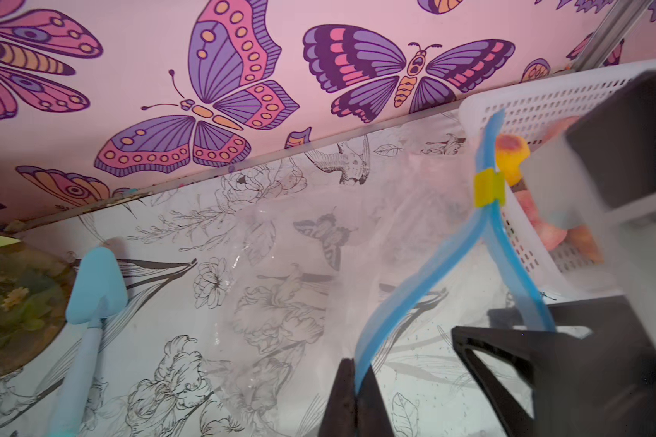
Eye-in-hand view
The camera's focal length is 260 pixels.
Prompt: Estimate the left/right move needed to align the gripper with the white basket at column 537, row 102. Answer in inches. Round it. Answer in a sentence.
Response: The horizontal offset in the image from the tool tip to the white basket at column 537, row 102 is 10in to the right.

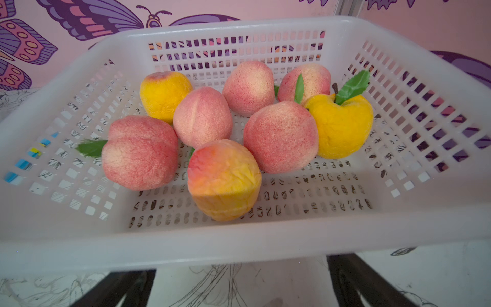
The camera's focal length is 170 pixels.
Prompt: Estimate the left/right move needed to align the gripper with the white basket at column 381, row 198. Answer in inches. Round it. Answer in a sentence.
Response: The horizontal offset in the image from the tool tip to the white basket at column 381, row 198 is 6in to the right.

